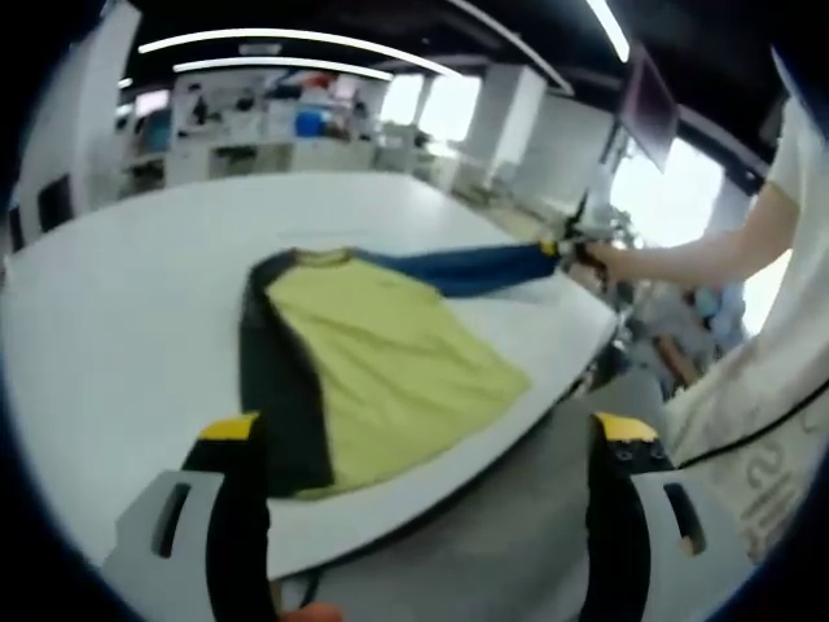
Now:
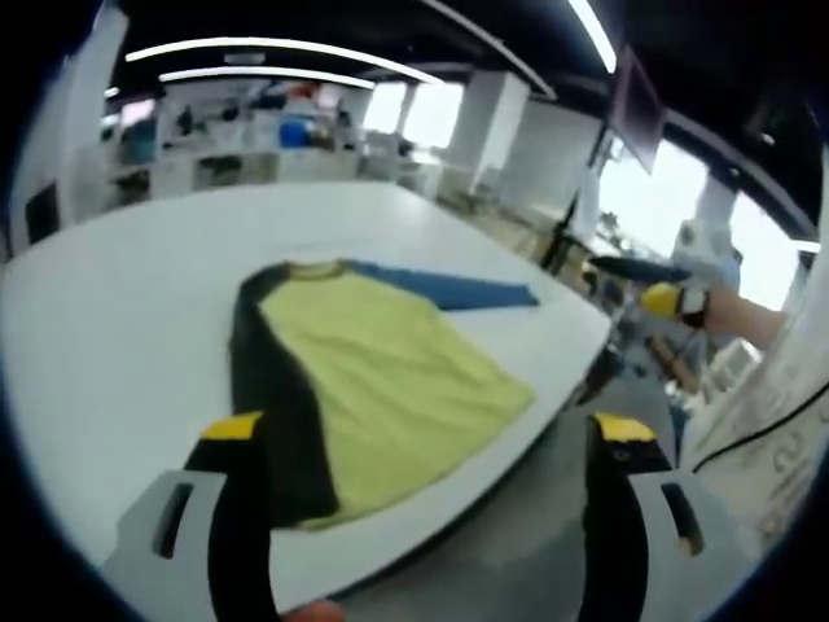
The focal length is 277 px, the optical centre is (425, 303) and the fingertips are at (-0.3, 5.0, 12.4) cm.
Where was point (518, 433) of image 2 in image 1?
[513, 419]
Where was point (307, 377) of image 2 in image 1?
[311, 359]
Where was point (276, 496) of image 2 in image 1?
[276, 468]
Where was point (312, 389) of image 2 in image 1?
[316, 370]
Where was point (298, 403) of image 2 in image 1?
[302, 383]
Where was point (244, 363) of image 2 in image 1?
[251, 344]
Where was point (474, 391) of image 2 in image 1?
[471, 376]
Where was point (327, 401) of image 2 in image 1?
[329, 381]
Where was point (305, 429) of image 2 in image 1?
[307, 407]
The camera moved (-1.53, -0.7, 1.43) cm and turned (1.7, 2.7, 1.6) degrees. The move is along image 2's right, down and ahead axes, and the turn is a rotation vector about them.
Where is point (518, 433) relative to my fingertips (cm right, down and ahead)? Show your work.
Match in image 1: (513, 419)
Lens distortion: too large to triangulate
Depth ~ 31.9 cm
Right of the camera ~ 12.2 cm
Down from the camera ~ 17.0 cm
From the fingertips = (right, down, depth) - fingertips = (12.2, 17.0, 31.9) - (-0.3, 5.0, 12.4) = (12.5, 12.0, 19.5) cm
Would closing now pinch that exact spot? no
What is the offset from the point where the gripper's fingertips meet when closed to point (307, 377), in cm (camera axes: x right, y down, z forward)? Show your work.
Match in image 1: (311, 359)
Lens distortion: too large to triangulate
Depth ~ 29.8 cm
Right of the camera ~ -14.0 cm
Down from the camera ~ 8.8 cm
From the fingertips = (right, down, depth) - fingertips = (-14.0, 8.8, 29.8) - (-0.3, 5.0, 12.4) = (-13.7, 3.8, 17.4) cm
Would closing now pinch that exact spot? no
